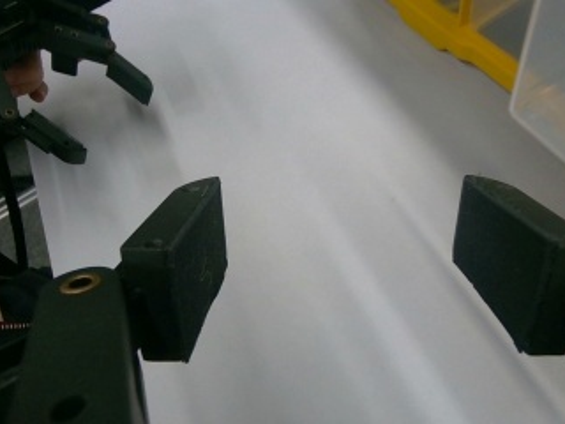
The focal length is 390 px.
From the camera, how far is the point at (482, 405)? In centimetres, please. Approx. 19.3 cm.
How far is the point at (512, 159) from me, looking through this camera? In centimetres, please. Approx. 24.5 cm.
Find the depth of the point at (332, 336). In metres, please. Approx. 0.231 m.
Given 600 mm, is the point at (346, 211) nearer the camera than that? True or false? True.
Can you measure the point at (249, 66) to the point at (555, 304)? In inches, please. Approx. 13.2 in.
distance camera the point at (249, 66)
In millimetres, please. Approx. 357 mm.
